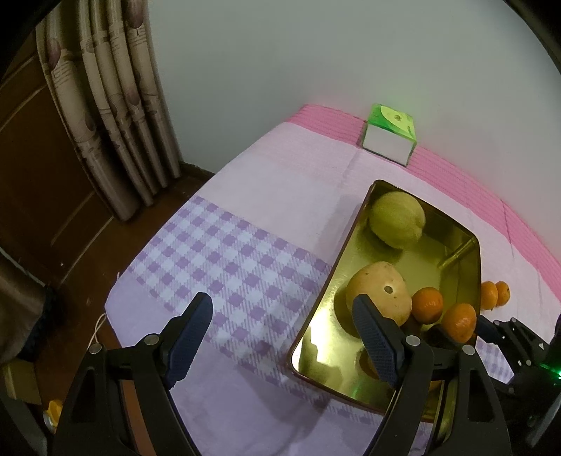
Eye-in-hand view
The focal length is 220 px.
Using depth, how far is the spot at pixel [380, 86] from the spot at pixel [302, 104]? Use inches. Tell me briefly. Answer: That's roughly 8.3 in.
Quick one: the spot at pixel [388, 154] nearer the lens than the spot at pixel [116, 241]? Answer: Yes.
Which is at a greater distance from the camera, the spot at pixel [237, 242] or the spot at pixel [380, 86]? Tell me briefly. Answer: The spot at pixel [380, 86] is the farther one.
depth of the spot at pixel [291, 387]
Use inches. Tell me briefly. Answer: Its depth is about 6.3 in.
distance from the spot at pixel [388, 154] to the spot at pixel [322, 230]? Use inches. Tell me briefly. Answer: My estimate is 8.9 in.
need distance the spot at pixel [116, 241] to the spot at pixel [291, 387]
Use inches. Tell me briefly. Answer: roughly 41.6 in
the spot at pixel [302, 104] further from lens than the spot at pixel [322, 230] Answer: Yes.
